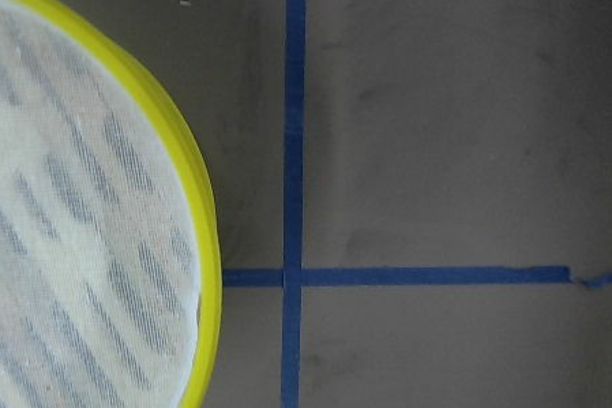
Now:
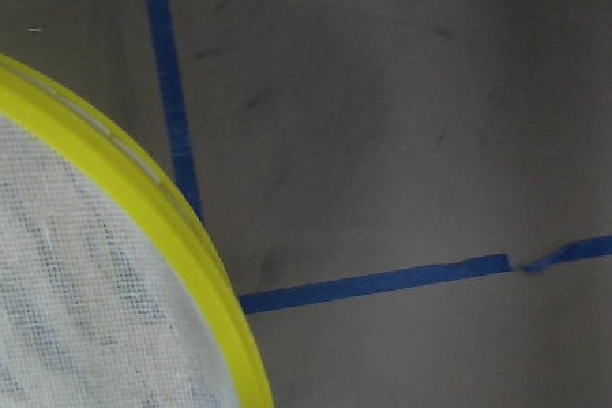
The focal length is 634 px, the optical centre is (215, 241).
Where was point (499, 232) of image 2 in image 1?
[566, 246]
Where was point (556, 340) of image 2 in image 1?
[601, 353]
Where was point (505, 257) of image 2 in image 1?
[567, 269]
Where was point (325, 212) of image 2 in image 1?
[412, 203]
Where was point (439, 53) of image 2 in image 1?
[538, 76]
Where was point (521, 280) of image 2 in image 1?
[578, 293]
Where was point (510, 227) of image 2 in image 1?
[576, 243]
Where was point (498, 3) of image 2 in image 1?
[599, 39]
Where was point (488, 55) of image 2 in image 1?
[582, 84]
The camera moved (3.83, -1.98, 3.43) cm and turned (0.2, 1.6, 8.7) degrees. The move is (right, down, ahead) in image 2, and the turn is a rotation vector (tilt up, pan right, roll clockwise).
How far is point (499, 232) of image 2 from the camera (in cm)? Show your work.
In image 1: (566, 246)
Lens distortion: small
With the camera's turn undone = (566, 246) rotated by (-0.2, -1.6, -8.7) degrees = (540, 197)
Parallax in x = 540 − 499 = 41 px
Pixels from centre = 540 − 215 = 325 px
Depth = (focal length × move right − pixels from centre × move ahead) ÷ parallax = (634 × 3.83 − 325 × 3.43) ÷ 41 = (2428.22 − 1114.75) ÷ 41 = 1313.47 ÷ 41 = 32.0 cm
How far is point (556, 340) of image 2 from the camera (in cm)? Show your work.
In image 1: (601, 353)
Lens distortion: small
With the camera's turn undone = (601, 353) rotated by (-0.2, -1.6, -8.7) degrees = (590, 296)
Parallax in y = 296 − 340 = -44 px
Pixels from centre = 296 − 241 = 55 px
Depth = (focal length × move down − pixels from centre × move ahead) ÷ parallax = (634 × (-1.98) − 55 × 3.43) ÷ (-44) = (-1255.32 − 188.65) ÷ (-44) = -1443.97 ÷ (-44) = 32.8 cm
